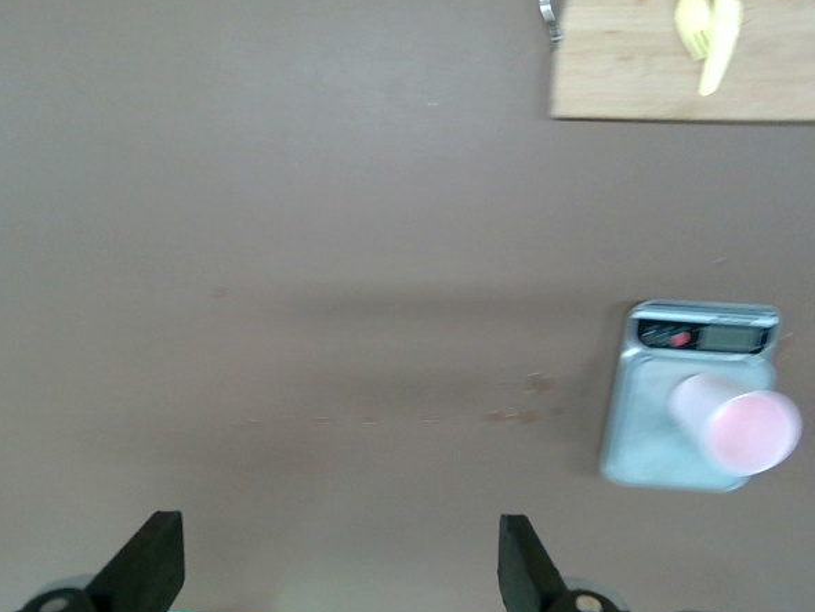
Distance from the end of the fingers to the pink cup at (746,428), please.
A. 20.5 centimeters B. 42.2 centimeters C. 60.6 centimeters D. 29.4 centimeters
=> B
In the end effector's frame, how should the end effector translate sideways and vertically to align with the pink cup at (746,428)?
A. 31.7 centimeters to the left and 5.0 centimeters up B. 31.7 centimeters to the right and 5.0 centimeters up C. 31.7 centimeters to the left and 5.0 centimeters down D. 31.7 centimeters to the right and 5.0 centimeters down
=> D
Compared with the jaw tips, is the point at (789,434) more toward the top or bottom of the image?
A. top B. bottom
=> A
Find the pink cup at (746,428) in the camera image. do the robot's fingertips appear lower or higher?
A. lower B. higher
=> A
